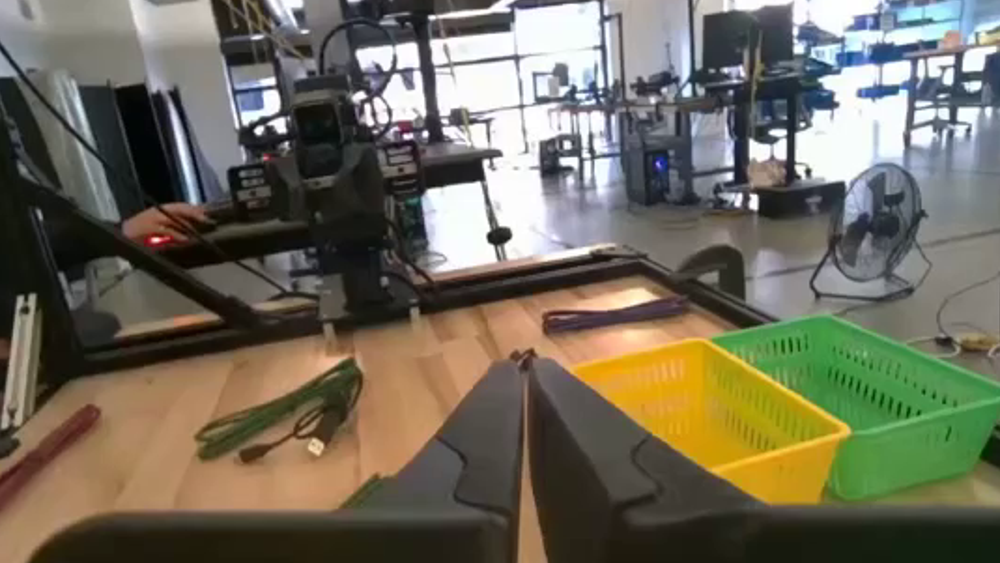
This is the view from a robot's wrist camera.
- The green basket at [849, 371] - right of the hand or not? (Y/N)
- Y
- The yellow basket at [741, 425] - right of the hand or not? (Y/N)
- Y
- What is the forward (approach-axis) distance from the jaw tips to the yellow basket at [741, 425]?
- Approx. 25.7 cm
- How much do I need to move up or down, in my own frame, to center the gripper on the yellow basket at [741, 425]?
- 18.3 cm down
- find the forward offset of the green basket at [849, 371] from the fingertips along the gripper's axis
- Approx. 30.6 cm
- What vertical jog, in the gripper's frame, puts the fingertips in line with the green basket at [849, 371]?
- 16.8 cm down
